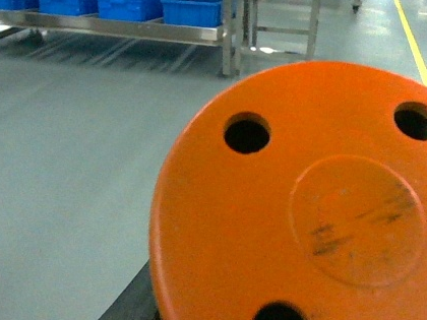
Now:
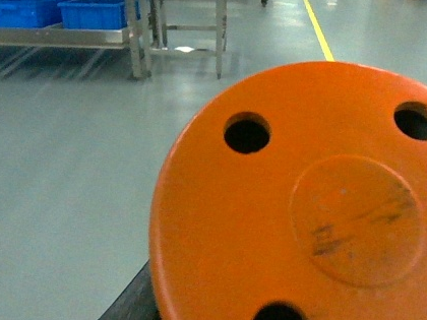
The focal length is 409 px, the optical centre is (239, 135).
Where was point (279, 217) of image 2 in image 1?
moved
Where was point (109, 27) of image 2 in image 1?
[205, 25]
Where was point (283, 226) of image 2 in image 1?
moved
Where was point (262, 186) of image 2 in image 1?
moved
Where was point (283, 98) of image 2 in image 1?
moved
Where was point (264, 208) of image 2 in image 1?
moved
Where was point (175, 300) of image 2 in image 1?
on the gripper
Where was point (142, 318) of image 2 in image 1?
on the gripper
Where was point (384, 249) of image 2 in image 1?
on the gripper
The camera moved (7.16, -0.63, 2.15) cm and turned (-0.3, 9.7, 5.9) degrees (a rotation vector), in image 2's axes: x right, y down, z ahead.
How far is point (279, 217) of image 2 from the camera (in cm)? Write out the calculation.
Match in image 1: it moved, so can't triangulate
Depth by eye: about 7.5 cm
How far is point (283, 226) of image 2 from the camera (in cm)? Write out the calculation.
Match in image 1: it moved, so can't triangulate
Depth by eye: about 7.4 cm
